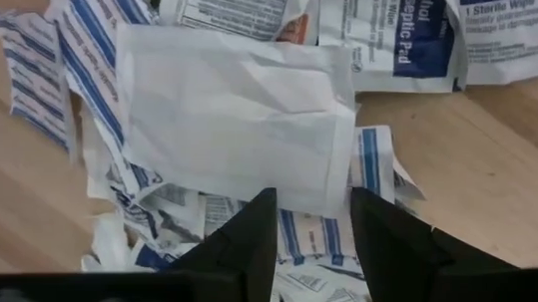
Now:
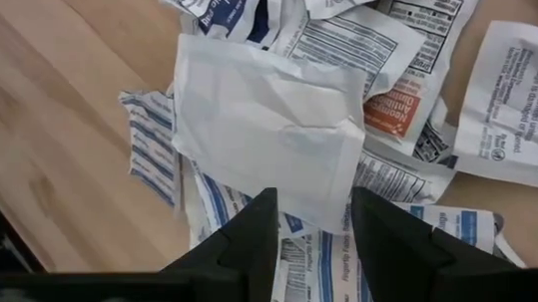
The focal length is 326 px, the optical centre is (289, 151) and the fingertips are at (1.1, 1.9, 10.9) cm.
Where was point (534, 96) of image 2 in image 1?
[377, 6]
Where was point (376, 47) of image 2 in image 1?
out of view
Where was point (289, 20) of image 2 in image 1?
out of view
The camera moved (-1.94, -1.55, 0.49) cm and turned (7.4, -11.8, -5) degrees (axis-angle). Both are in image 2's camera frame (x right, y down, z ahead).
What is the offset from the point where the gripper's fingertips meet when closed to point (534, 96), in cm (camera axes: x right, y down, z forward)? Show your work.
Match in image 1: (377, 6)
Lens distortion: small
With the camera's turn undone = (377, 6) rotated by (-7.4, 11.8, 5) degrees = (459, 56)
Parallax in x = 459 - 534 = -75 px
Pixels from centre = 459 - 289 = 170 px
Depth = (focal length * move right - pixels from centre * move ahead) / parallax = (326 * (-1.94) - 170 * 0.49) / (-75) = (-632.44 - 83.3) / (-75) = -715.74 / (-75) = 9.5 cm
Right of the camera = (x - centre x) * depth / focal length = (534 - 289) * 9.5 / 326 = 7.1 cm
Down from the camera = (y - centre y) * depth / focal length = (96 - 151) * 9.5 / 326 = -1.6 cm
Offset = (right, down, depth) - fingertips = (7.1, -1.6, 9.5) - (1.1, 1.9, 10.9) = (6.0, -3.5, -1.4) cm
Is that point where the fingertips would close? no
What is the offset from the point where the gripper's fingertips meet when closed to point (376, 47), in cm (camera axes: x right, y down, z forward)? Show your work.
Match in image 1: out of view, so can't triangulate
Depth by eye: about 10.7 cm
Right of the camera = (x - centre x) * depth / focal length = (376 - 289) * 10.7 / 326 = 2.9 cm
Down from the camera = (y - centre y) * depth / focal length = (47 - 151) * 10.7 / 326 = -3.4 cm
Offset = (right, down, depth) - fingertips = (2.9, -3.4, 10.7) - (1.1, 1.9, 10.9) = (1.8, -5.3, -0.2) cm
Is that point where the fingertips would close? no
